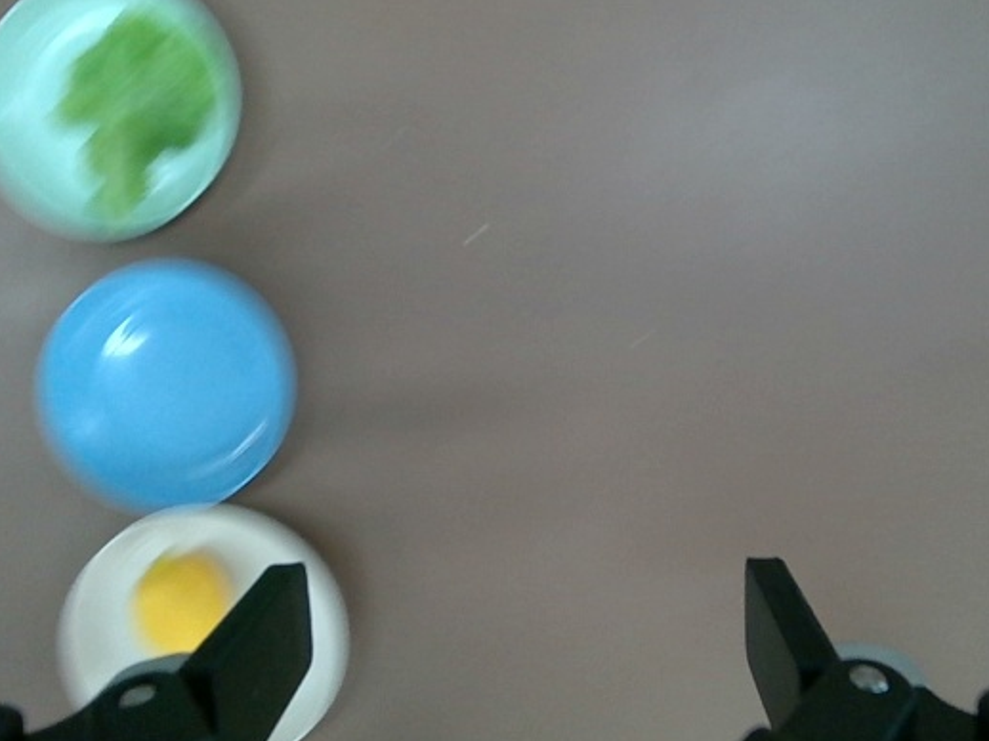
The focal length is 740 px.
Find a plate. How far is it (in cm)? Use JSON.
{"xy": [167, 377], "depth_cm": 59.1}
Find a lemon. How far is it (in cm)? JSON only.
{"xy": [184, 592], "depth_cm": 57.0}
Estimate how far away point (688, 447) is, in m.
0.610
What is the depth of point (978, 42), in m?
0.575
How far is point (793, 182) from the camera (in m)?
0.588
